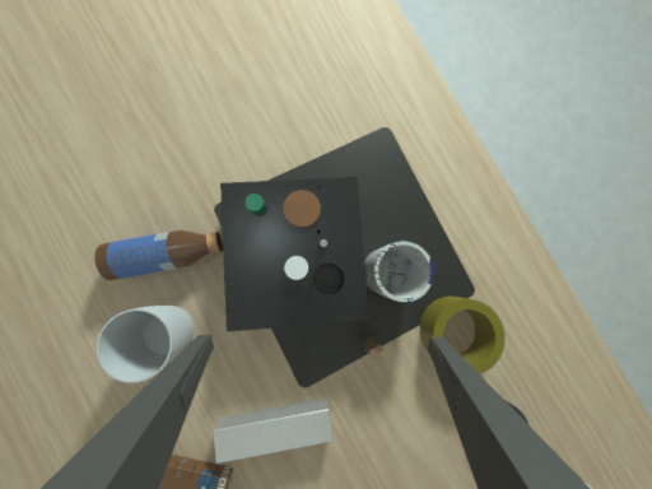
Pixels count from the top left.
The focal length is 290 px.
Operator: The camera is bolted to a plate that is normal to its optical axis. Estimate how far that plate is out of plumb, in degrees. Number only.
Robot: 83
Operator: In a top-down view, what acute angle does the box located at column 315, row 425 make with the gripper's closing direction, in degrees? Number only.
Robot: 9
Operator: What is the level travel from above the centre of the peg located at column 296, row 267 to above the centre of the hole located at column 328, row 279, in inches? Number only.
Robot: 1.7
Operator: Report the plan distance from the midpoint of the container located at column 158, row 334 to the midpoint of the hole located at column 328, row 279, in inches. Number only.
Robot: 9.5
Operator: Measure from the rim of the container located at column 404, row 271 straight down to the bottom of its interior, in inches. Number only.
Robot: 3.4
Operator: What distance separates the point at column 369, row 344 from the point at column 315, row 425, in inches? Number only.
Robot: 5.1
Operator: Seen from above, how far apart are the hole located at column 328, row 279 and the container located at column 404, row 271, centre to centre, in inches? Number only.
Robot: 3.7
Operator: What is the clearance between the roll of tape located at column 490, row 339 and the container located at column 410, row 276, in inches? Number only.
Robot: 2.0
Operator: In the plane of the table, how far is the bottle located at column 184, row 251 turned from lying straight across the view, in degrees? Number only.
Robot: 11
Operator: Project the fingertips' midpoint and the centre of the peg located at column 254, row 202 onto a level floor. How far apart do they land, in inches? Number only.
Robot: 5.4
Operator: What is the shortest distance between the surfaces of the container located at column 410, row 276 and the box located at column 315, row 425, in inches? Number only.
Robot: 6.7
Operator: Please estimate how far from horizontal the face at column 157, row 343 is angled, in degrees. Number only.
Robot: 1
